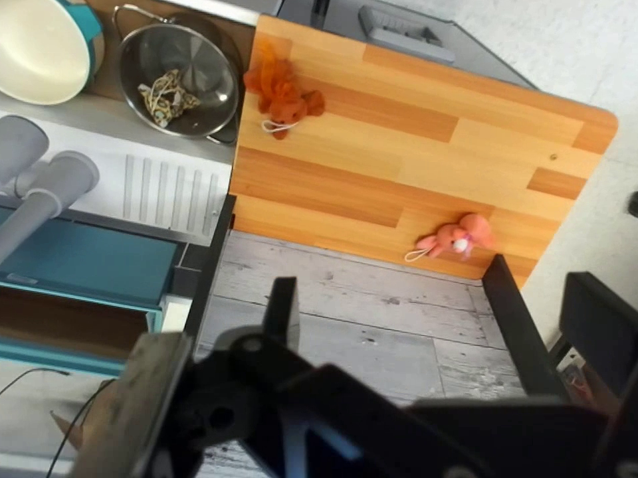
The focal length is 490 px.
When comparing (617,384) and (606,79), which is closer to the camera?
(617,384)

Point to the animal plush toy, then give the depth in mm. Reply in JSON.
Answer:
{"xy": [286, 99], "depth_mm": 453}

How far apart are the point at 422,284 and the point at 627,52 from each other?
0.782 meters

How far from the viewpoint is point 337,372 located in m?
0.096

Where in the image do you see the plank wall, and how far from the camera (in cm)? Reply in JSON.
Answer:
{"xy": [359, 339], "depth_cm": 48.1}

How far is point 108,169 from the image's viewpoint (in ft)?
1.779

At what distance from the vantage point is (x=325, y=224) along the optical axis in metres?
0.571

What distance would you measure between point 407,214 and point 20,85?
444mm

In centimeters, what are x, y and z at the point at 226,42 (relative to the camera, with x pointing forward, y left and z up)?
(53.1, 9.8, 21.1)

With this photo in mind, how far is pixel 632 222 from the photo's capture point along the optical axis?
3.909 ft

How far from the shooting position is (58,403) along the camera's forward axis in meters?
1.722

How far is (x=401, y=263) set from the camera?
595 millimetres

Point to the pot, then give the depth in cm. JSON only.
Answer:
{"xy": [26, 49], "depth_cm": 55.7}

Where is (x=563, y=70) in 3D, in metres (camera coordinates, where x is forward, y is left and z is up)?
(0.993, -0.514, 0.356)

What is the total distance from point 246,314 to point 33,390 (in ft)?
5.100

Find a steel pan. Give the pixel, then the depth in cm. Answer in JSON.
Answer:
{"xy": [206, 70], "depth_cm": 55.3}

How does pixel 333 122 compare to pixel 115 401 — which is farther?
pixel 333 122

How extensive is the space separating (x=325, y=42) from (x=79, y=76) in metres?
0.284

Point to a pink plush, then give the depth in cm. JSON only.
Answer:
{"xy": [458, 236], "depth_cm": 54.7}

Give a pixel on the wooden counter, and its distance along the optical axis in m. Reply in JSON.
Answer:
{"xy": [393, 153], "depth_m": 0.518}

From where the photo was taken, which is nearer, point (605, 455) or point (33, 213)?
point (605, 455)

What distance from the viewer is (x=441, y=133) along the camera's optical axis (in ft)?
1.650

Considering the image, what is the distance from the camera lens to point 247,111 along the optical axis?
0.497 metres
